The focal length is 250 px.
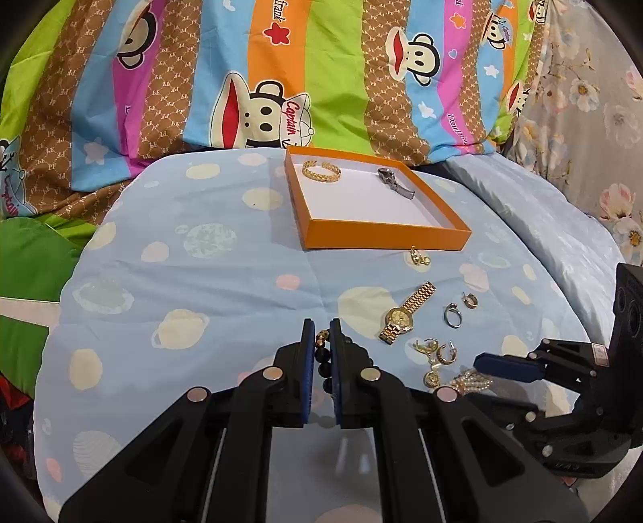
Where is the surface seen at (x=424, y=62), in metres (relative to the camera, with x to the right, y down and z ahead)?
(0.298, -0.574, 0.496)

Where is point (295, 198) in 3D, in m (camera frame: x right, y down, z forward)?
(-0.028, -0.069, 0.265)

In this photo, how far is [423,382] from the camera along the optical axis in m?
0.153

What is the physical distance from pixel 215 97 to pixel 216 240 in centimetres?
35.9

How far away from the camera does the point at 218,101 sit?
0.381 metres

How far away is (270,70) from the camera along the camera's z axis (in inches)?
15.20

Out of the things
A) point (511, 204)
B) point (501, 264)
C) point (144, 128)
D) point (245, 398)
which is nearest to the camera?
point (245, 398)

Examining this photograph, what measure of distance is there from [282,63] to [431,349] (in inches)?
21.86

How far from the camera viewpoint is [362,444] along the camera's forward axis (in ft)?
0.385

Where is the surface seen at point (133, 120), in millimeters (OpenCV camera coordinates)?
(-392, -294, 340)

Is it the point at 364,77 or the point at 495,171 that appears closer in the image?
the point at 364,77

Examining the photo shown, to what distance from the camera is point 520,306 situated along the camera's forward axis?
0.749ft

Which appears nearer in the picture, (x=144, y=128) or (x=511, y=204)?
(x=144, y=128)

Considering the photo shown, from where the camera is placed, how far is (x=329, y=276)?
0.691 feet

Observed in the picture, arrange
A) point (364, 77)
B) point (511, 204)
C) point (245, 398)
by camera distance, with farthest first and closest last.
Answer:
point (364, 77), point (511, 204), point (245, 398)

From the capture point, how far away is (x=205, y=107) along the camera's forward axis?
0.379 metres

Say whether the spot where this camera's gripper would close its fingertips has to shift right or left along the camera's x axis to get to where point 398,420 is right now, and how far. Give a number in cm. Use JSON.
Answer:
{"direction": "right", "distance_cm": 2.1}

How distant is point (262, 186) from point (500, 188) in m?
0.523

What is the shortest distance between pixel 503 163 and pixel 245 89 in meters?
0.906

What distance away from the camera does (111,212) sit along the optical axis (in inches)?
8.50

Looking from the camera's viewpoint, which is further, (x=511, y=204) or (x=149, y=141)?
(x=511, y=204)

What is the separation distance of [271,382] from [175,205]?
24.9 centimetres

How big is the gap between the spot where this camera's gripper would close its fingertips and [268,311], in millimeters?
59

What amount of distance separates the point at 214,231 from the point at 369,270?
15.3 centimetres

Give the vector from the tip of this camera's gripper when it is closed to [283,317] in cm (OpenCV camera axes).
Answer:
(-2.6, 0.6, 4.4)

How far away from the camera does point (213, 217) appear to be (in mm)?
238

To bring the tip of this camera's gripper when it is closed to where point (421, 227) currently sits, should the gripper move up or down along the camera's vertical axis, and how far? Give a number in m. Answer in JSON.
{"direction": "up", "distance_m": 0.069}
